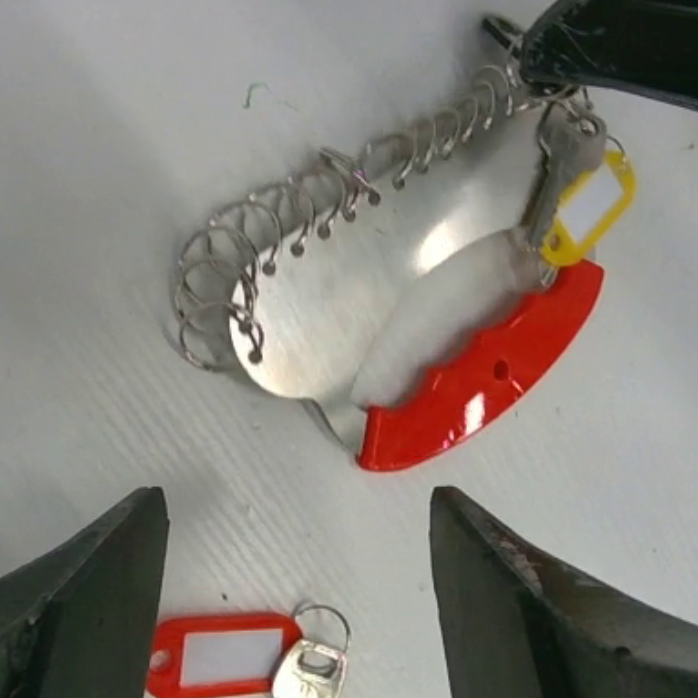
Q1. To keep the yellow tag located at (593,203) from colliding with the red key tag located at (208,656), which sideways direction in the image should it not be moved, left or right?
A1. left

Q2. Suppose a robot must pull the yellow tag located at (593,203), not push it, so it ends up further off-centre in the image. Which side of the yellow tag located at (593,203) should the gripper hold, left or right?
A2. right

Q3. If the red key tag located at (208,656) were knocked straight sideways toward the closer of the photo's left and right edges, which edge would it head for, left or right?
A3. left

